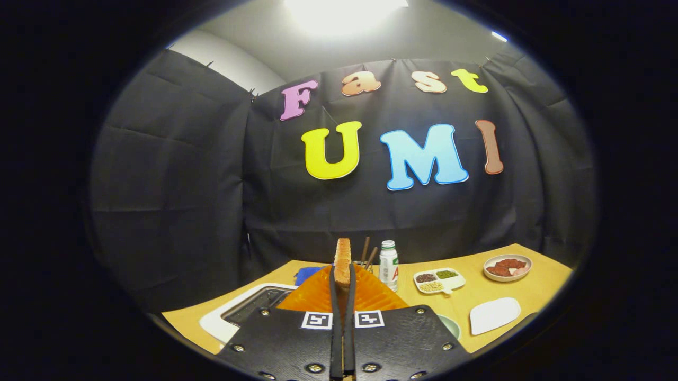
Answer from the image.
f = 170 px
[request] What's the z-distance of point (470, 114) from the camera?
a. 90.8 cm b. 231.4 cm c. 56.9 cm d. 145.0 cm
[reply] c
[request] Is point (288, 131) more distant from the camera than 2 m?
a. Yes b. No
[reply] b
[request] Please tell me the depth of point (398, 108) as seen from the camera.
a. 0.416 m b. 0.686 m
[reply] b
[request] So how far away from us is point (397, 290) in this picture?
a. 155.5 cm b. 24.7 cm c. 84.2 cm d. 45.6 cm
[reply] d
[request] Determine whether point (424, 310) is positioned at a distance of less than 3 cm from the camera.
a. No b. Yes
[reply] a
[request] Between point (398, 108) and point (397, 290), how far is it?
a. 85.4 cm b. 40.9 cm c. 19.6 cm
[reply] a
